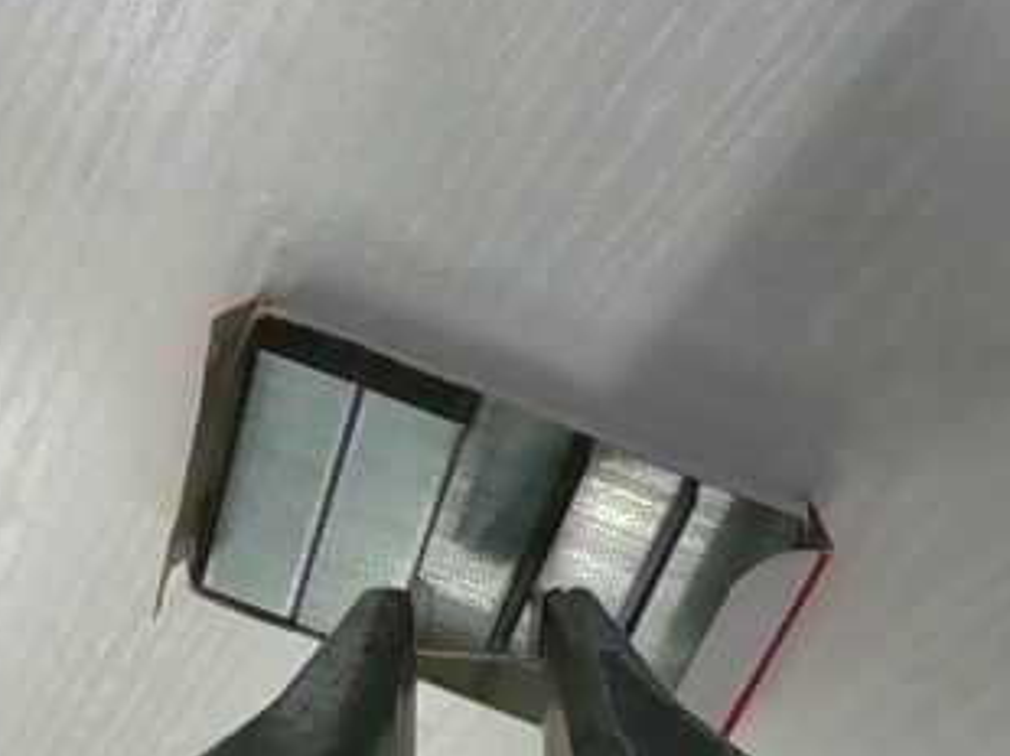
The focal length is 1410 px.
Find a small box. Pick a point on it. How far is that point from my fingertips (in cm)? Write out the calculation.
Where the fingertips would meet: pixel (473, 613), depth: about 15.0 cm
Small box: pixel (376, 474), depth: about 16.3 cm
Ahead = object depth - fingertip depth = 16.3 - 15.0 = 1.3 cm
Right of the fingertips: about -1.1 cm
Down from the fingertips: about -1.4 cm
Distance = sqrt(ahead^2 + right^2 + down^2) = sqrt(1.3^2 + (-1.1)^2 + (-1.4)^2) = 2.2 cm
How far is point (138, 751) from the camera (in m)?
0.207
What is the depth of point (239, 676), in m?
0.195
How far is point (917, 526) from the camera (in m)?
0.161
